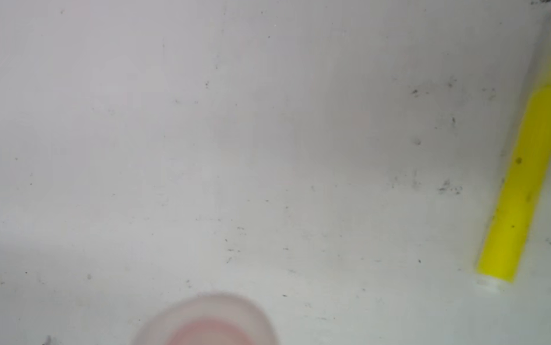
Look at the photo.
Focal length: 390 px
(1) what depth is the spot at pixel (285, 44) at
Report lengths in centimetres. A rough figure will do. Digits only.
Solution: 29
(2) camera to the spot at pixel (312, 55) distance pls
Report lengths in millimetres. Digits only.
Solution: 281
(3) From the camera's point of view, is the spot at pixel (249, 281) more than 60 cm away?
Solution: no
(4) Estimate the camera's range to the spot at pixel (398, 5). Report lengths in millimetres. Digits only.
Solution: 273
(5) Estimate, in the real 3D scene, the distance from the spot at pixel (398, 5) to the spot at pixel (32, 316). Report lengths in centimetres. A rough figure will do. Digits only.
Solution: 35
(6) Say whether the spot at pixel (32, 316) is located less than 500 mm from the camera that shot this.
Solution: yes
